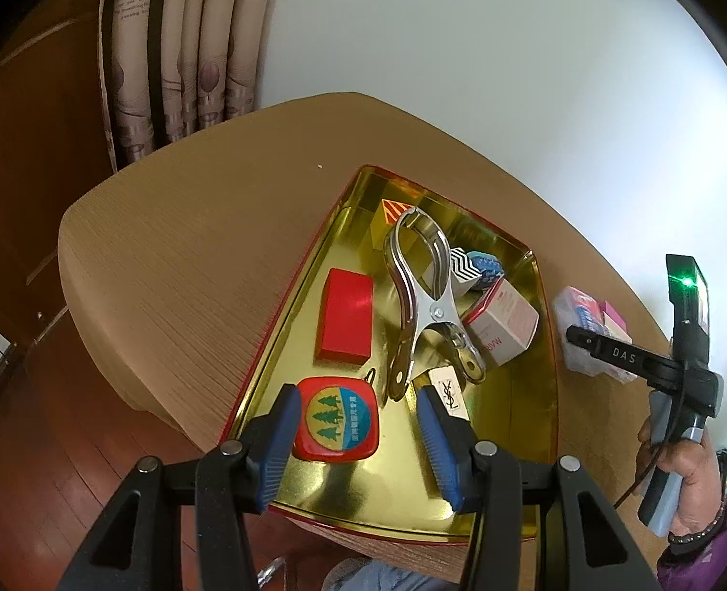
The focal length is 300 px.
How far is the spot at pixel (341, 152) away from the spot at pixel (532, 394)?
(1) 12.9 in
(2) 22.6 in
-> (1)
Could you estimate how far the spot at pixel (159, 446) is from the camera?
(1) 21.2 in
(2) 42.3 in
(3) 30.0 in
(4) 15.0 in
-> (1)
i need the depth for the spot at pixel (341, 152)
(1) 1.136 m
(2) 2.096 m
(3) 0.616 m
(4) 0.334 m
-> (4)
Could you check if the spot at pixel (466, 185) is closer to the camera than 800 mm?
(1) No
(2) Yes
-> (2)
